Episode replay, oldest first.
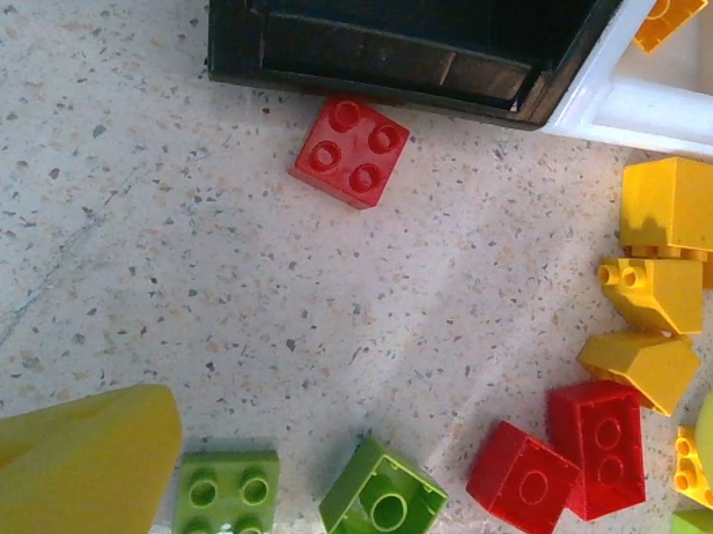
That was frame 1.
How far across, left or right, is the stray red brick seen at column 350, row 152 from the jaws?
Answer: 3.1 cm to the left.
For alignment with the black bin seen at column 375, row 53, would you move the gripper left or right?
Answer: Pretty sure it's left.
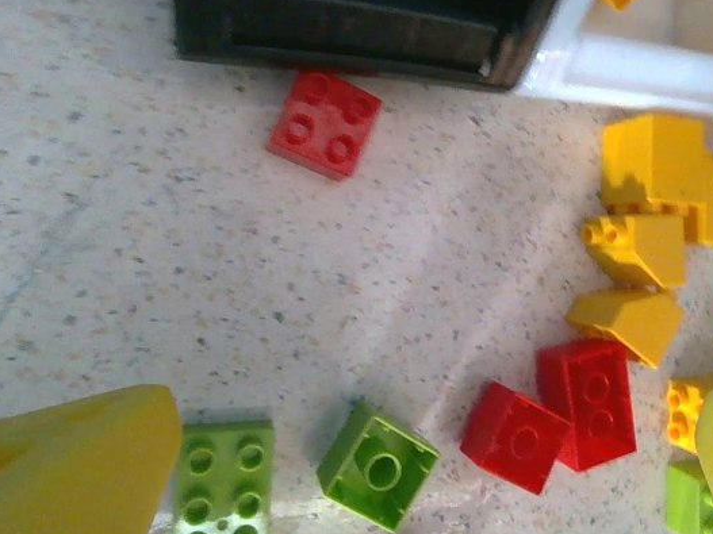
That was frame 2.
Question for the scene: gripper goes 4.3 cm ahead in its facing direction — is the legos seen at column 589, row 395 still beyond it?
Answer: Yes
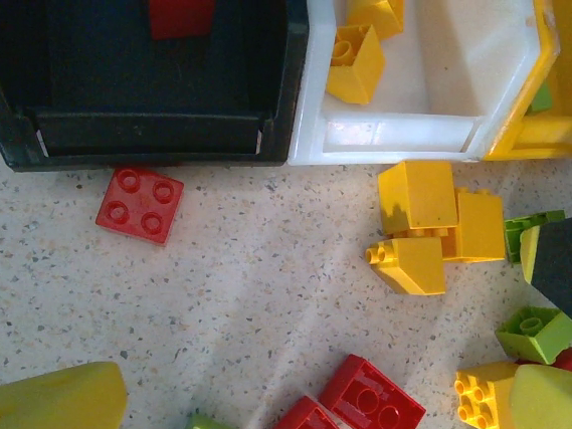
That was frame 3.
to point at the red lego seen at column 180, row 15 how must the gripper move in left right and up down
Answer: 7.0 cm to the left and 8.5 cm up, then it's aligned.
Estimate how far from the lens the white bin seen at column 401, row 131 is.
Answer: The white bin seen at column 401, row 131 sits about 20.5 cm away.
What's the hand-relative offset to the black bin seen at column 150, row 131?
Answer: You'd move 7.3 cm to the left, 3.8 cm up and 10.3 cm forward.
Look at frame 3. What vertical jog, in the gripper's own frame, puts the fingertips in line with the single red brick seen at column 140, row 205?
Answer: Go 0.4 cm up.
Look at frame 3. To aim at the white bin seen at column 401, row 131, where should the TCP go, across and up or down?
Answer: Needs 4.4 cm to the right and 3.1 cm up to point at the white bin seen at column 401, row 131.
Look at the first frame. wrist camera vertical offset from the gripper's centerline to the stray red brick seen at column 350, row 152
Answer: Target offset 1.0 cm up.
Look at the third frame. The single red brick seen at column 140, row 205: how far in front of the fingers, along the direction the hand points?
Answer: I'd say 10.2 cm.
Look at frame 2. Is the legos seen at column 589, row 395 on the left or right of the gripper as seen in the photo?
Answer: Right, no doubt.
